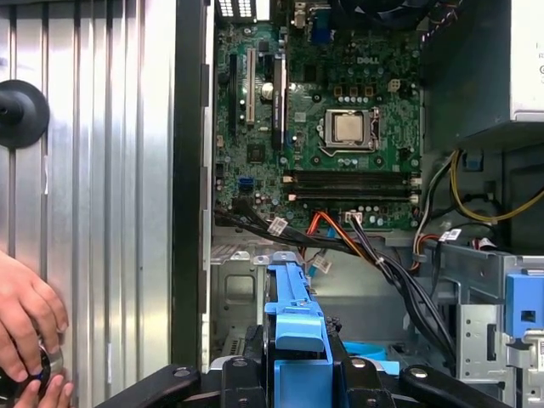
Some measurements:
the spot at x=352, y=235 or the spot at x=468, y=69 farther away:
spot at x=352, y=235
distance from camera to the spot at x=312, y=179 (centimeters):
39.1
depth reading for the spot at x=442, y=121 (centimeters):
36.6
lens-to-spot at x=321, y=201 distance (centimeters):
39.2
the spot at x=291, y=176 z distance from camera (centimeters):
38.3
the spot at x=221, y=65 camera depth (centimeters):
39.7
